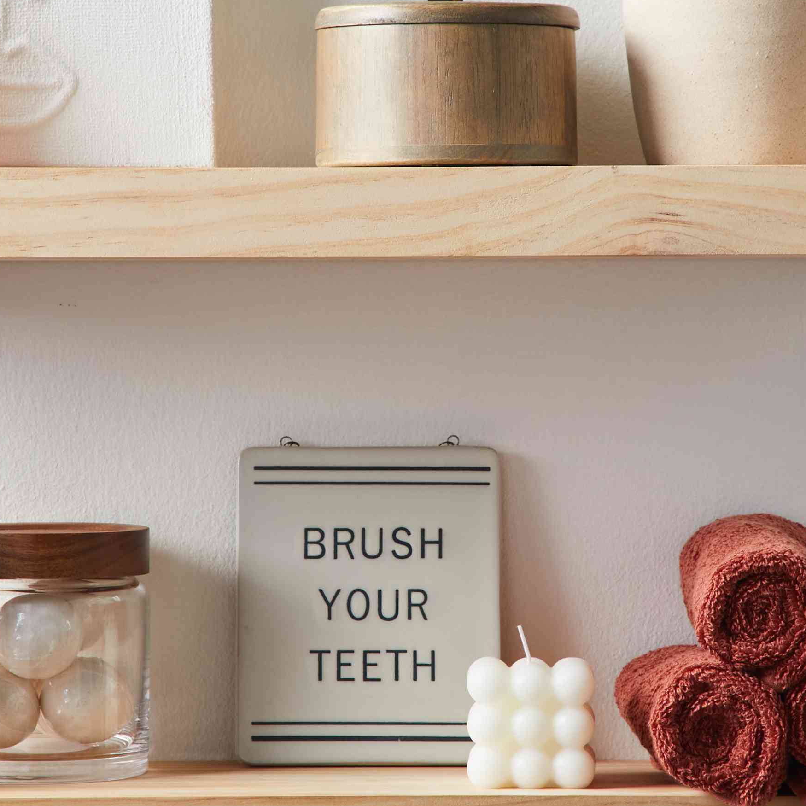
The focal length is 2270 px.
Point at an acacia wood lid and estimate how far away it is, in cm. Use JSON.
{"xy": [447, 14], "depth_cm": 100.4}
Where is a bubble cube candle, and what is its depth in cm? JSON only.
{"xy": [530, 722], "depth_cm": 102.3}
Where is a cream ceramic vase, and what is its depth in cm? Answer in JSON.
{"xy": [746, 20], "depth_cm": 100.8}
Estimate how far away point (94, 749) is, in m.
1.032
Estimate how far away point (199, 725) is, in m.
1.110
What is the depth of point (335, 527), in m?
1.101
